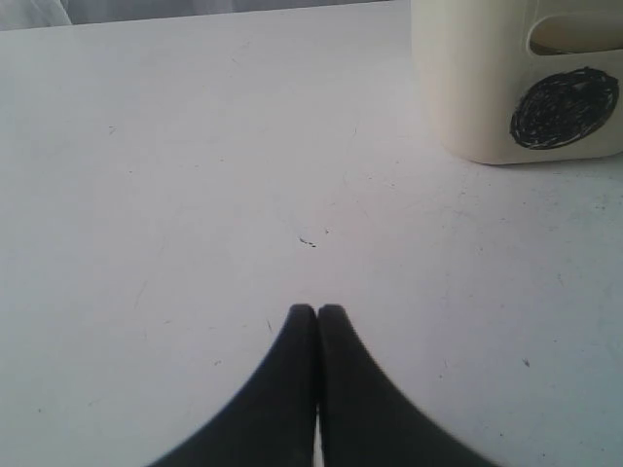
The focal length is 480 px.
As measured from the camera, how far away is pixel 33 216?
38.5 centimetres

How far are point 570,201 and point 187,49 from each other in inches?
18.44

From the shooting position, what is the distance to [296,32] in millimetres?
607

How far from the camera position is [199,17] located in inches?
26.67

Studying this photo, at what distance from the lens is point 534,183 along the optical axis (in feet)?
1.183

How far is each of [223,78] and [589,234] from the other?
38.8 centimetres

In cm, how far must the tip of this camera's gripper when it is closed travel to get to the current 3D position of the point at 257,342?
16.8

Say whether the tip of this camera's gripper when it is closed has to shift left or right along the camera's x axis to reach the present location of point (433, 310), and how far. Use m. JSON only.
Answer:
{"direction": "right", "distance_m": 0.071}

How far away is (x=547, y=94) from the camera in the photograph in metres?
0.320

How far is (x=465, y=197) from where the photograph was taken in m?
0.356

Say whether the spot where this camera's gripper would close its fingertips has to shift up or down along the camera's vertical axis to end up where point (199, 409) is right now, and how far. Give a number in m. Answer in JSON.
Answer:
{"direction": "down", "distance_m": 0.071}

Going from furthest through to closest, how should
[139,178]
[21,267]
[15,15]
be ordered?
1. [15,15]
2. [139,178]
3. [21,267]

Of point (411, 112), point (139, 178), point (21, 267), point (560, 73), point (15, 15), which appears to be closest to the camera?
point (560, 73)

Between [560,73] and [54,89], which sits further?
[54,89]

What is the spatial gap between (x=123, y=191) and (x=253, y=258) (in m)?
0.144

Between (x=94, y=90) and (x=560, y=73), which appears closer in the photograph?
(x=560, y=73)

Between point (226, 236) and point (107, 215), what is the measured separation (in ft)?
0.339

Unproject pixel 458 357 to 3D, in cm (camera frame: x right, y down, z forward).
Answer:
(8.0, 7.9, 26.1)

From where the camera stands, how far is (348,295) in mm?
298

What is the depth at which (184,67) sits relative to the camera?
1.840 ft

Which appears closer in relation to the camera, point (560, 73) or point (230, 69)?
point (560, 73)

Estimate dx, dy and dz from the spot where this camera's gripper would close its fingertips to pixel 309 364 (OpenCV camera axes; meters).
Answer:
(-0.002, -0.004, -0.031)

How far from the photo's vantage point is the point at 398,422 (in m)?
0.069

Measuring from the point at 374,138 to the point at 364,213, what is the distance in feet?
0.317

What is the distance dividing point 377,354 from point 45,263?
0.795 ft

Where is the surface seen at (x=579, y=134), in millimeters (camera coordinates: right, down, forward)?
(191, -55, 343)

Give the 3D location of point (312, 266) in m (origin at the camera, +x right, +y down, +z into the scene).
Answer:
(0.001, 0.036, 0.319)
